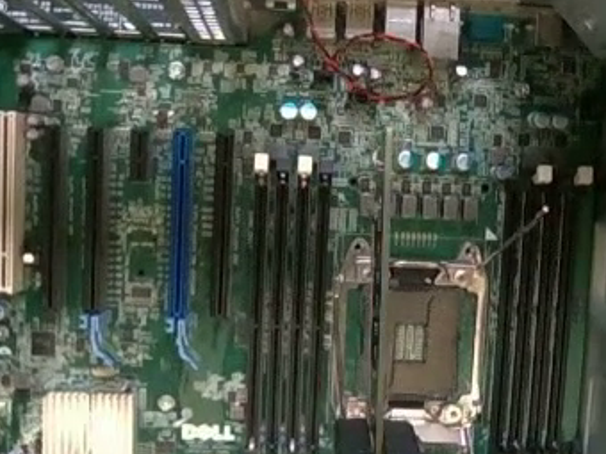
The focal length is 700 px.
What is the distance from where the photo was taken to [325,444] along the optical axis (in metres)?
0.352

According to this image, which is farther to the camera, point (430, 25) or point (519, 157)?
point (519, 157)

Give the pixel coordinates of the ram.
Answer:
(384, 251)

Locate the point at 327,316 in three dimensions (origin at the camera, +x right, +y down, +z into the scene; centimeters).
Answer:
(1.2, 4.5, 35.1)

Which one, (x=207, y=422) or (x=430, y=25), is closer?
(x=430, y=25)

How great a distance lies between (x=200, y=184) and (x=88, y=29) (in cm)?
8.8

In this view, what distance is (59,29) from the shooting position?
0.331m

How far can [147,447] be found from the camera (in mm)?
352

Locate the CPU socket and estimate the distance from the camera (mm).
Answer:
(425,337), 355 mm

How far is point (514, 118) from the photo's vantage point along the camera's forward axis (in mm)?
352

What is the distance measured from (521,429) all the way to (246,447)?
5.57 inches

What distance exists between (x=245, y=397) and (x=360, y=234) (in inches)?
3.98

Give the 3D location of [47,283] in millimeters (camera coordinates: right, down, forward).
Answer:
(-125, 28, 343)

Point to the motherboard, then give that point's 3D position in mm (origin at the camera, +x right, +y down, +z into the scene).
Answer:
(131, 323), at (-85, 48, 350)

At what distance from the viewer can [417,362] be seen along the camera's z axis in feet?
1.166

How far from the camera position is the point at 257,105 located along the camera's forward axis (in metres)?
0.348

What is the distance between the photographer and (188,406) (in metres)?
0.352

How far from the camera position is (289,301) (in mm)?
349

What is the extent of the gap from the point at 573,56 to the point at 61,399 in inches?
12.14
